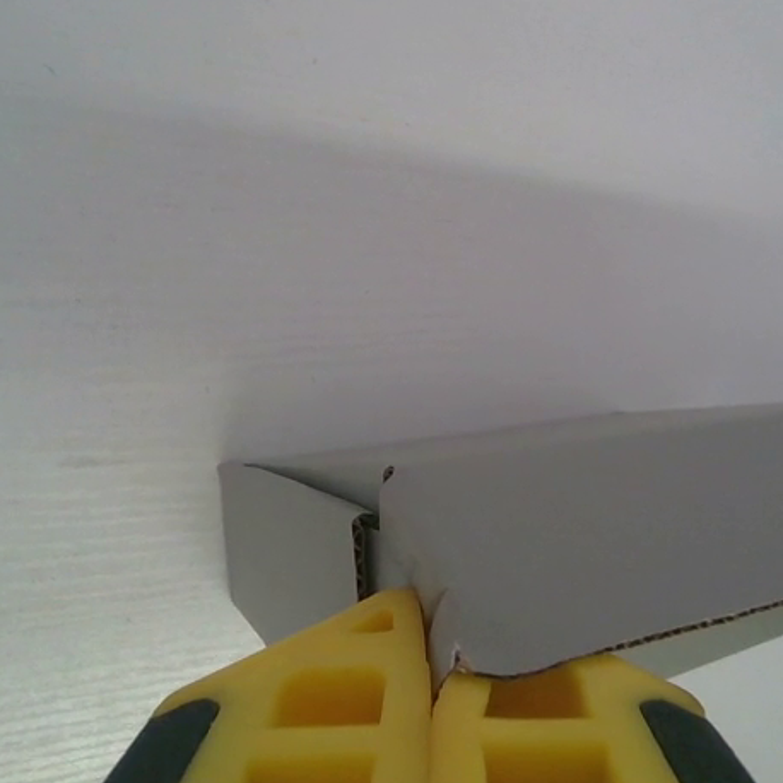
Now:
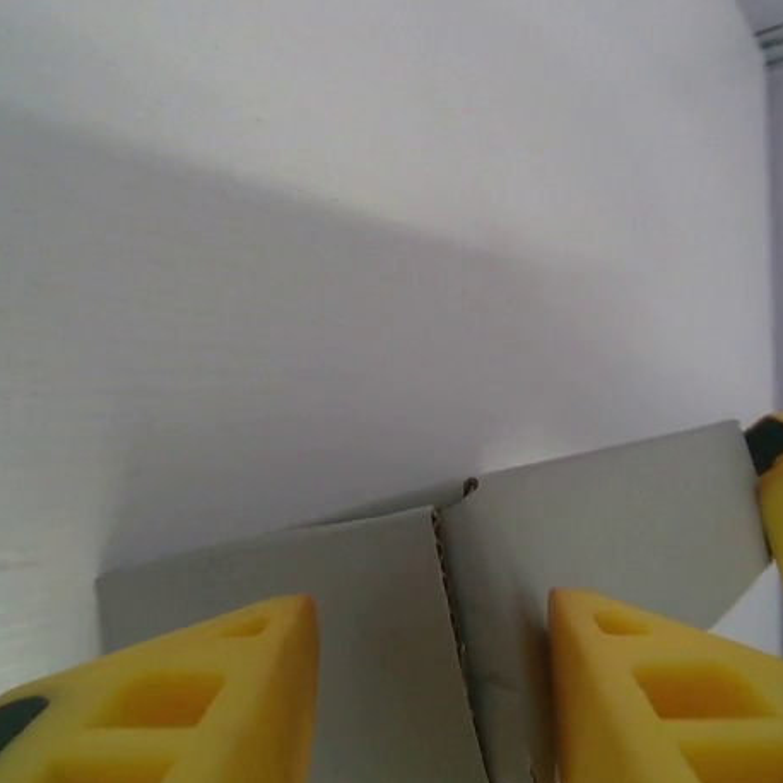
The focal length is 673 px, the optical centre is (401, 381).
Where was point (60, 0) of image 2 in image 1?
[113, 7]
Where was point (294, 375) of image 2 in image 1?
[358, 310]
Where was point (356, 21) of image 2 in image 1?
out of view
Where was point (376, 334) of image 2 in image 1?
[454, 266]
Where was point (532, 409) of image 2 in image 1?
[675, 338]
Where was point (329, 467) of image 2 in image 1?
[399, 396]
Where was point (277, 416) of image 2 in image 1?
[340, 348]
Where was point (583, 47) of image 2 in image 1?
out of view
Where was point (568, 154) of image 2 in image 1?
[734, 39]
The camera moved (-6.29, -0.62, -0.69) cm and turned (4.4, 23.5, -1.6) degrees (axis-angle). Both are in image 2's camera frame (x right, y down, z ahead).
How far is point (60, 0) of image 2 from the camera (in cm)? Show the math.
In image 1: (113, 7)
Lens distortion: small
Without the rotation = (113, 7) rotated by (-4.4, -23.5, 1.6) degrees = (-269, -48)
Parallax in x = -269 - 60 = -329 px
Pixels from centre = -269 - 401 = -670 px
Depth = (focal length * move right - pixels from centre * move ahead) / parallax = (673 * (-6.29) - (-670) * (-0.69)) / (-329) = (-4233.17 - 462.3) / (-329) = -4695.47 / (-329) = 14.3 cm
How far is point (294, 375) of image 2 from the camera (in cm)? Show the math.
In image 1: (358, 310)
Lens distortion: small
Without the rotation = (358, 310) rotated by (-4.4, -23.5, 1.6) degrees = (58, 352)
Parallax in x = 58 - 294 = -236 px
Pixels from centre = 58 - 401 = -343 px
Depth = (focal length * move right - pixels from centre * move ahead) / parallax = (673 * (-6.29) - (-343) * (-0.69)) / (-236) = (-4233.17 - 236.67) / (-236) = -4469.84 / (-236) = 18.9 cm
